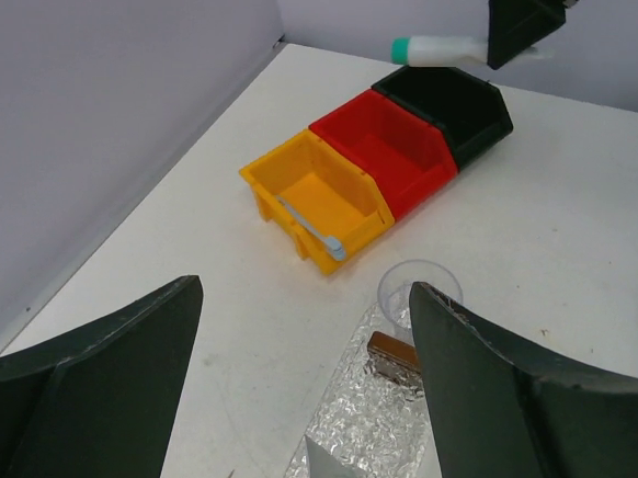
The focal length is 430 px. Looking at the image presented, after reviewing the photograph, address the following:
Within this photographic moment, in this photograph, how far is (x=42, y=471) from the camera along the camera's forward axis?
69 mm

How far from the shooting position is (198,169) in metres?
0.705

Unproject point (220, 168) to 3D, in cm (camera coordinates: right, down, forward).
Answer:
(-15.9, -11.5, 70.0)

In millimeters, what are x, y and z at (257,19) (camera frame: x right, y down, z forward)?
(-121, -429, 837)

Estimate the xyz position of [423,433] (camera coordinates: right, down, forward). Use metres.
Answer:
(0.108, 0.200, 0.440)

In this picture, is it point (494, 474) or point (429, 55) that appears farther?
point (429, 55)

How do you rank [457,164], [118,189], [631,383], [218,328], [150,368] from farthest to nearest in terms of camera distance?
1. [118,189]
2. [457,164]
3. [218,328]
4. [150,368]
5. [631,383]

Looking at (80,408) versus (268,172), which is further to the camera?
(268,172)

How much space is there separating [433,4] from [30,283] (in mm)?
767

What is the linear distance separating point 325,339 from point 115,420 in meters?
0.434

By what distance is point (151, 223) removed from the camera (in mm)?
650

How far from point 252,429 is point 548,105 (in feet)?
2.139

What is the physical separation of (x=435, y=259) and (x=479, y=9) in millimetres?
434

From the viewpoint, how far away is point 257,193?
0.580m

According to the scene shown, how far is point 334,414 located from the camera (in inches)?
18.14

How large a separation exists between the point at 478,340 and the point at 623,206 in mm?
606

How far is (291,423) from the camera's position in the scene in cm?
46.3

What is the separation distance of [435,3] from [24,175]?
0.676 meters

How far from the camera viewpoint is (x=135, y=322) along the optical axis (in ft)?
0.329

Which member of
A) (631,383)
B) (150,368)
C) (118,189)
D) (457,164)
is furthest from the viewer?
(118,189)

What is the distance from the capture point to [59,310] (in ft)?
1.902

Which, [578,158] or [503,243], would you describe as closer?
[503,243]

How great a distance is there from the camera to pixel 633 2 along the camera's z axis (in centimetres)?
58.9
